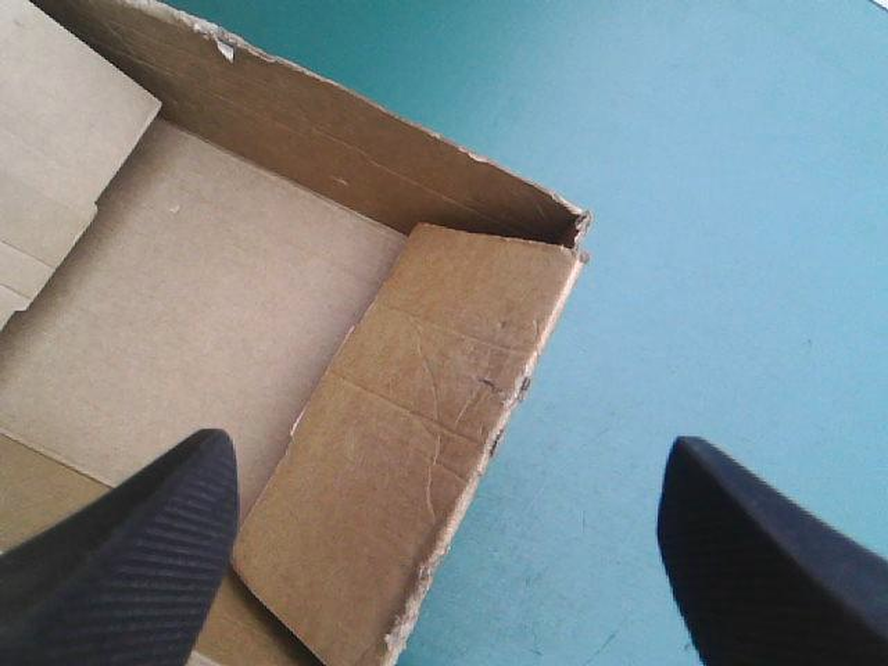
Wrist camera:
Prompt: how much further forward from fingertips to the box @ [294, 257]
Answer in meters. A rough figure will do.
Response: 0.23 m

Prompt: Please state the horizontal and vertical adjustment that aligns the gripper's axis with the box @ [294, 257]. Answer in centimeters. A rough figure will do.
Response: left 8 cm, down 3 cm

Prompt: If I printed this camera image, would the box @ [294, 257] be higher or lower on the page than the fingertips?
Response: higher

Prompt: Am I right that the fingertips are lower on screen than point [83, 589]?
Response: no

